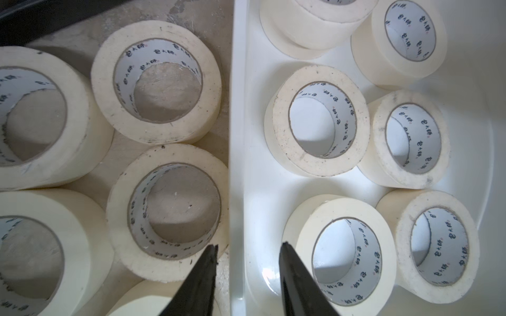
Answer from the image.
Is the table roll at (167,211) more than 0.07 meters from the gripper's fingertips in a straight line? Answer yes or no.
Yes
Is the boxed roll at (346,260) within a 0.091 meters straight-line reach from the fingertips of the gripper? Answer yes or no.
No
